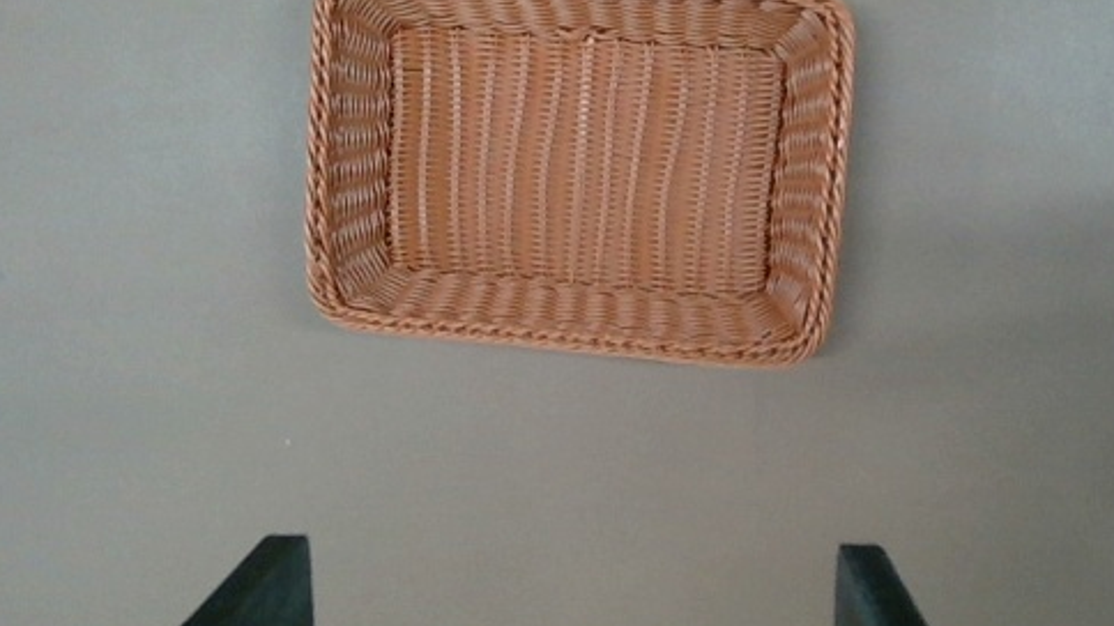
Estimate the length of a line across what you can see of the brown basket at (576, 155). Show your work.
Actual span ≈ 34.3 cm
Edges: (308, 138), (843, 179)
Apparent span = sqrt((843 - 308)^2 + (179 - 138)^2) = 537 px
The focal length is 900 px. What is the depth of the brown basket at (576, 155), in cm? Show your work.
Depth = focal length * actual span / apparent span = 900 * 34.3 / 537 = 57.5 cm
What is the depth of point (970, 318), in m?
0.630
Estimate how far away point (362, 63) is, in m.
0.599
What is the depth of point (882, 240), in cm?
62.7
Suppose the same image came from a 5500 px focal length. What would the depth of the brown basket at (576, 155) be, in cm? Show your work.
Depth = focal length * actual span / apparent span = 5500 * 34.3 / 537 = 351.3 cm
